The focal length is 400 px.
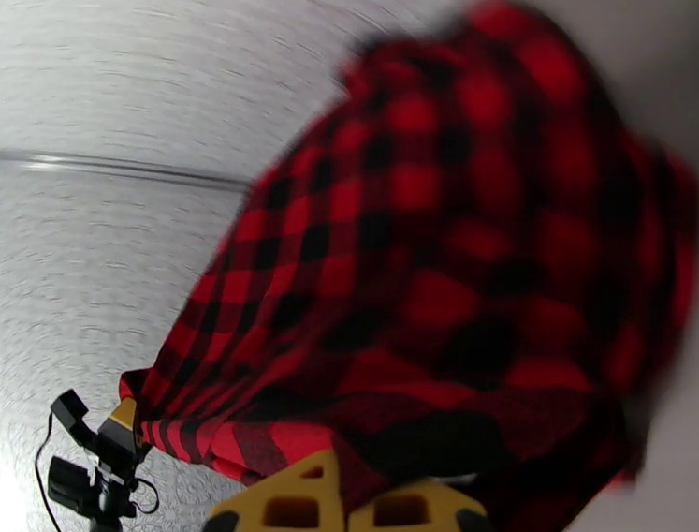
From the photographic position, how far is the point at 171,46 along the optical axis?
1.430 feet

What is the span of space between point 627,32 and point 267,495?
342 mm

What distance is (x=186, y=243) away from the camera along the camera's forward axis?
0.84 metres

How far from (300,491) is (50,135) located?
85.6 centimetres

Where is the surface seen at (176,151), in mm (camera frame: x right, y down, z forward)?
(-362, -240, 740)

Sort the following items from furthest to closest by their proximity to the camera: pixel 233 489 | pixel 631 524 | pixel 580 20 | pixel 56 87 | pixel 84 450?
pixel 233 489 > pixel 56 87 > pixel 84 450 > pixel 580 20 > pixel 631 524

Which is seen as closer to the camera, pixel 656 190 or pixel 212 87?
pixel 656 190

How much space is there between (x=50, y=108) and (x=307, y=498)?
0.77 meters

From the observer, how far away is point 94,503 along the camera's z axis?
369mm

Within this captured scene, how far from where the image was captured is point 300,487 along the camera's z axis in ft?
0.23

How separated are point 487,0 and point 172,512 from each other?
41.85 inches

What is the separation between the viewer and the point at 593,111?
0.737ft

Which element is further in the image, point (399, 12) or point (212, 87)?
point (212, 87)

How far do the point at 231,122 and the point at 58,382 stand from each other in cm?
64.4

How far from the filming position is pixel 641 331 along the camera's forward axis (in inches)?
7.42

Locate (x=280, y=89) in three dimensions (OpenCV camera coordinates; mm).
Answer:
(-109, -277, 568)

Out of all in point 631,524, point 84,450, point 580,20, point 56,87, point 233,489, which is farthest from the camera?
point 233,489

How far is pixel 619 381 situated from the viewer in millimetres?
185

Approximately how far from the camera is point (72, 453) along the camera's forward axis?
0.60m

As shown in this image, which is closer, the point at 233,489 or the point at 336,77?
the point at 336,77

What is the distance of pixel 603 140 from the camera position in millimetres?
219

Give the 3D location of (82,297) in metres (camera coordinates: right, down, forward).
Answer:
(-0.571, 0.065, 0.691)

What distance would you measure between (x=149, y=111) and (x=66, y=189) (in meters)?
0.32
